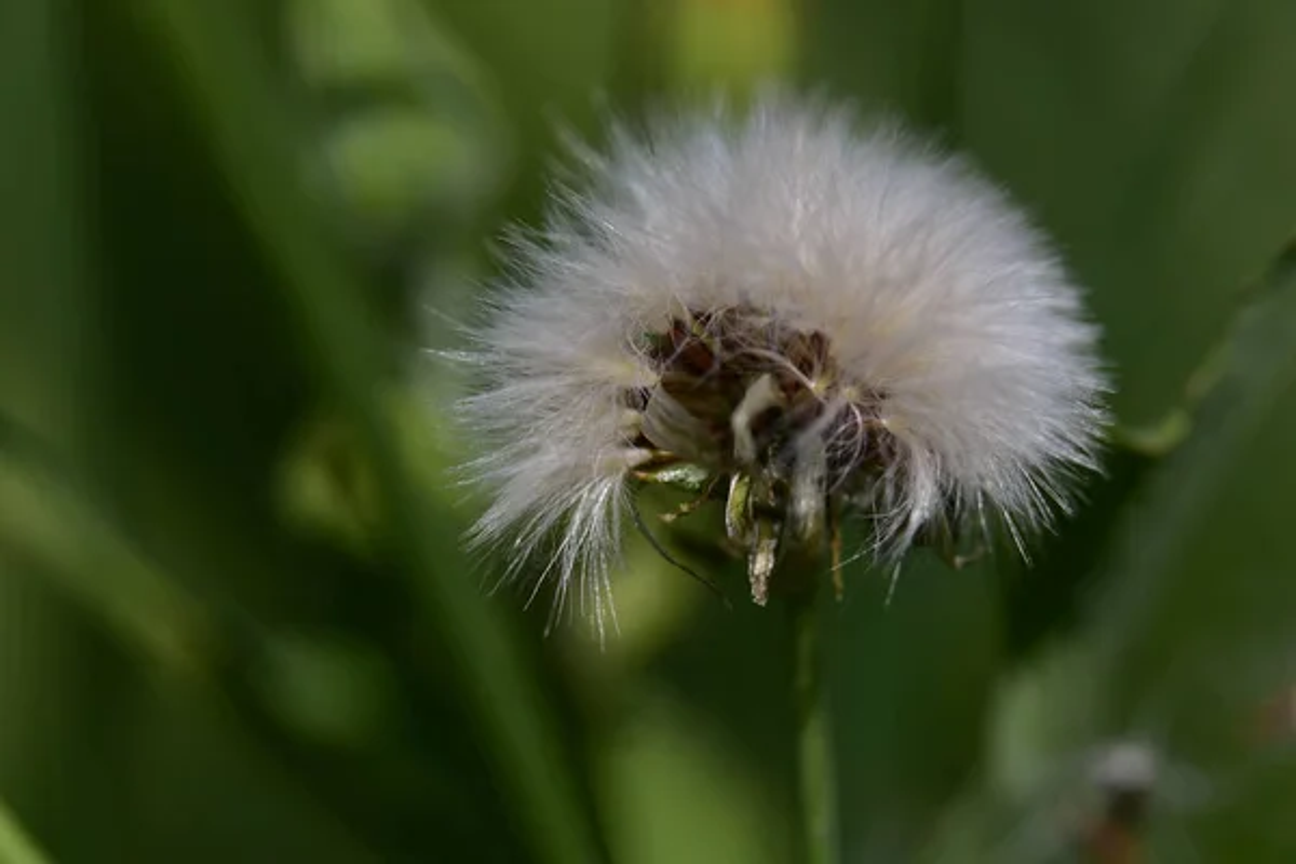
How broad is the dandelion seed (millimetres)? Format: JSON
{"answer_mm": 30}
For this image, determine the depth of the dandelion seed. [millimetres] Format: JSON
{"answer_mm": 138}
